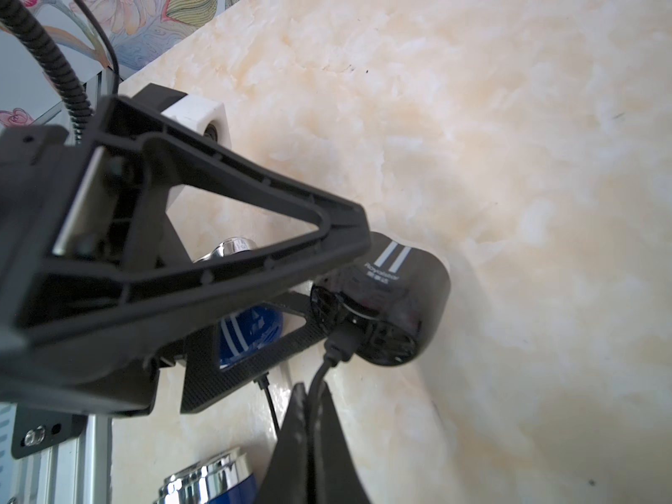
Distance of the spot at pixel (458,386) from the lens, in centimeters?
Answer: About 15 centimeters.
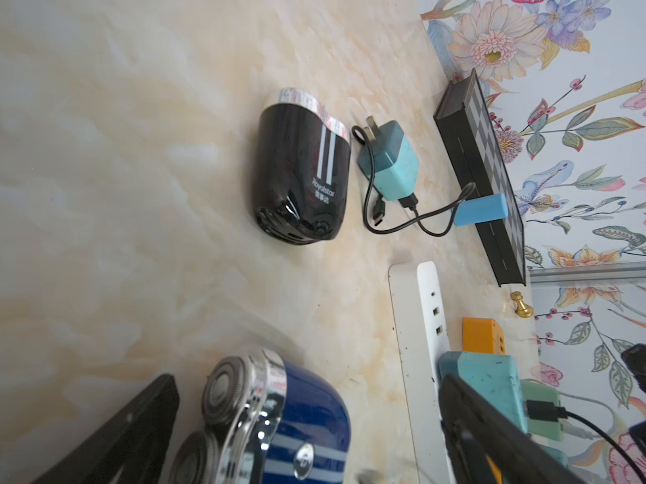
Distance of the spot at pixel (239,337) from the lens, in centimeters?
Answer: About 12 centimeters.
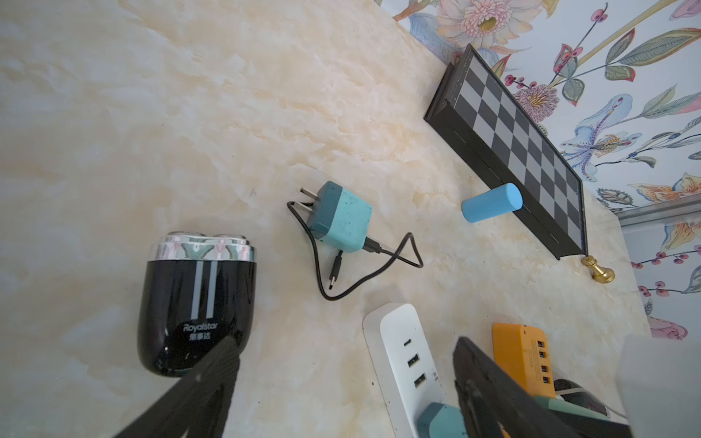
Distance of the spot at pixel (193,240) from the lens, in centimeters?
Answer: About 14 centimeters.
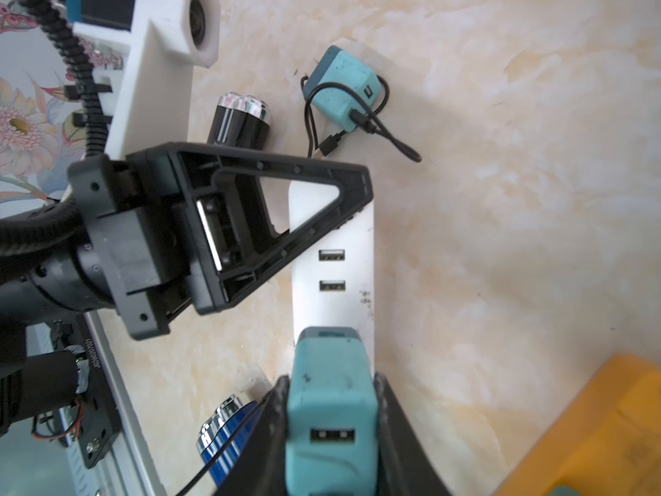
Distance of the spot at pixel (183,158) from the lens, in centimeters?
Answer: About 11 centimeters.
